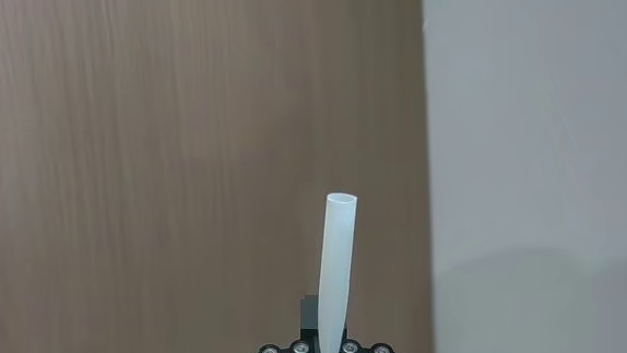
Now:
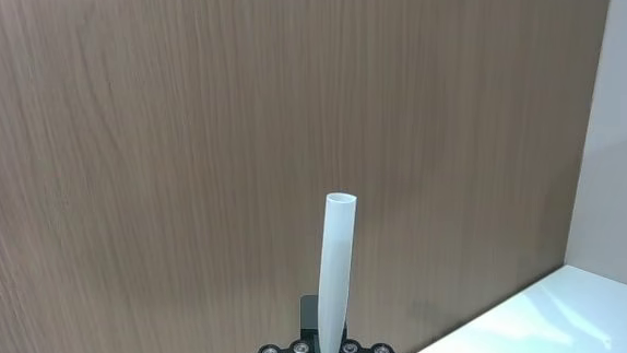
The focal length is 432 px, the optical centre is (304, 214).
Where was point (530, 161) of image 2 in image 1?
[390, 291]
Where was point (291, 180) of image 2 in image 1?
[178, 345]
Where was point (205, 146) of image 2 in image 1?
[98, 329]
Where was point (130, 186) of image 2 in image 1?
out of view
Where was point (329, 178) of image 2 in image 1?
[213, 337]
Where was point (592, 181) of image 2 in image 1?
[445, 299]
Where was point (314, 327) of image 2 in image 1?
on the gripper
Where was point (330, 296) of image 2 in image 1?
moved
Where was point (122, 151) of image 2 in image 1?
[18, 346]
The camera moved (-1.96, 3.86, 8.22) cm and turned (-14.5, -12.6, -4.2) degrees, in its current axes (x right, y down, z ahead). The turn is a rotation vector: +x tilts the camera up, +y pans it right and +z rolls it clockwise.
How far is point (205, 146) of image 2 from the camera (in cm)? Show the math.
Same point in image 1: (98, 329)
Lens distortion: small
Corrected for the turn = (98, 329) rotated by (14.5, 12.6, 4.2) degrees = (206, 202)
Parallax in y = 202 − 146 = 56 px
Pixels from centre = 202 − 214 = -12 px
Depth = (focal length × move down − pixels from centre × move ahead) ÷ parallax = (432 × 3.86 − (-12) × 8.22) ÷ 56 = (1667.52 − (-98.64)) ÷ 56 = 1766.16 ÷ 56 = 31.5 cm
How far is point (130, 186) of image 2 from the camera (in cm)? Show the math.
Same point in image 1: out of view, so can't triangulate
Estimated depth ≈ 28.5 cm
